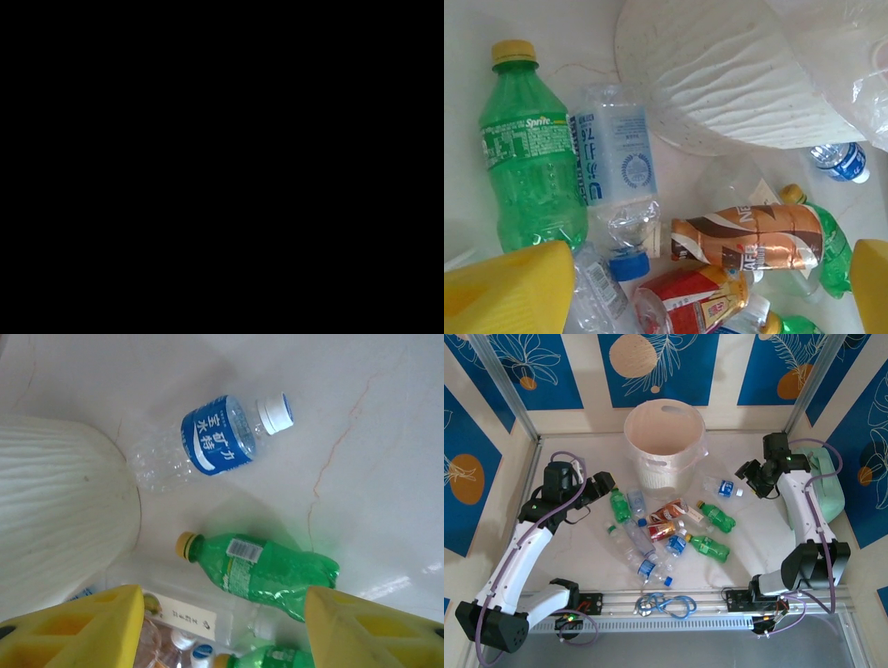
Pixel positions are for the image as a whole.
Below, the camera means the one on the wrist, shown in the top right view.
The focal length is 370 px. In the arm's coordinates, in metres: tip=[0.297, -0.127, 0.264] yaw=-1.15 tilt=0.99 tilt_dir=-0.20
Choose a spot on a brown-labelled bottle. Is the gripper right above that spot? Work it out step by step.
Brown-labelled bottle: pixel (756, 237)
Going straight down, the gripper lands at: (495, 246)
Error right in the image ~ 0.185 m
Error up in the image ~ 0.005 m
Image right, in the arm's axes = (cos(yaw), sin(yaw)) = (cos(-1.15), sin(-1.15)) = (0.408, -0.913)
Image up, in the arm's axes = (-sin(yaw), cos(yaw)) = (0.913, 0.408)
Move = error right * image right + error up * image up = 0.185 * (0.408, -0.913) + 0.005 * (0.913, 0.408) = (0.080, -0.167) m
Target = tip + move = (0.297, -0.127) + (0.080, -0.167) = (0.377, -0.294) m
Length of the move = sqrt(0.080**2 + (-0.167)**2) = 0.185 m
Lined up (within 0.02 m)? 0.185 >= 0.02, so no
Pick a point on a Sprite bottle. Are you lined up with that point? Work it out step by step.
Sprite bottle: pixel (532, 161)
Going straight down, the gripper lands at: (495, 246)
Error right in the image ~ 0.003 m
Error up in the image ~ 0.056 m
Image right, in the arm's axes = (cos(yaw), sin(yaw)) = (cos(-1.15), sin(-1.15)) = (0.408, -0.913)
Image up, in the arm's axes = (-sin(yaw), cos(yaw)) = (0.913, 0.408)
Move = error right * image right + error up * image up = 0.003 * (0.408, -0.913) + 0.056 * (0.913, 0.408) = (0.052, 0.020) m
Target = tip + move = (0.297, -0.127) + (0.052, 0.020) = (0.349, -0.107) m
Length of the move = sqrt(0.052**2 + 0.020**2) = 0.056 m
Lined up (within 0.02 m)? 0.056 >= 0.02, so no
